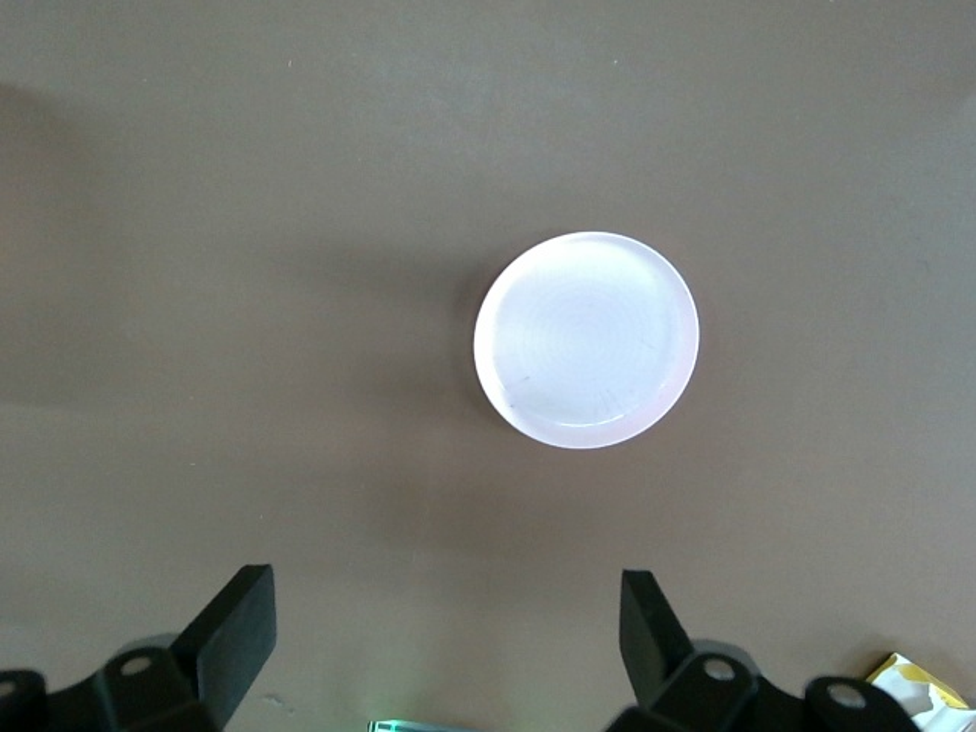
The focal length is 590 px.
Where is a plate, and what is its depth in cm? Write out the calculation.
Position in the image: (587, 324)
Edges: (475, 340), (697, 340)
Span in pixels = 697 − 475 = 222 px
Real span ≈ 18.4 cm
Depth = focal length × real span ÷ span in pixels = 590 × 18.4 ÷ 222 = 48.9 cm
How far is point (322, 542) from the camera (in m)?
0.559
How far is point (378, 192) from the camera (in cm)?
46.0
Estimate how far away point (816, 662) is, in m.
0.614
